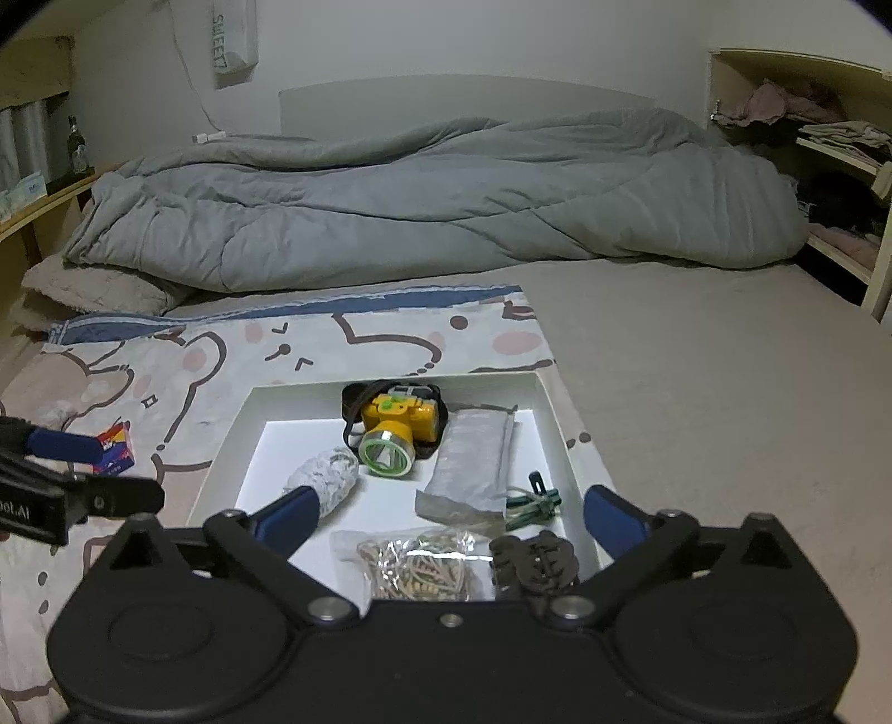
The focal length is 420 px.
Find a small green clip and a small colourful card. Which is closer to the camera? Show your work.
Small green clip: pixel (534, 504), depth ≈ 32.6 cm
Small colourful card: pixel (118, 447), depth ≈ 38.9 cm
Compare the depths: 32.6 < 38.9
Answer: small green clip
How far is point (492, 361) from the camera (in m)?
0.527
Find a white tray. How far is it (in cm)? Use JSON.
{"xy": [233, 433], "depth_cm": 37.7}
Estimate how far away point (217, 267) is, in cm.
69.3
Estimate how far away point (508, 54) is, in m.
0.928
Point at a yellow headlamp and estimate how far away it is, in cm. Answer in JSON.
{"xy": [396, 420], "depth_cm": 38.2}
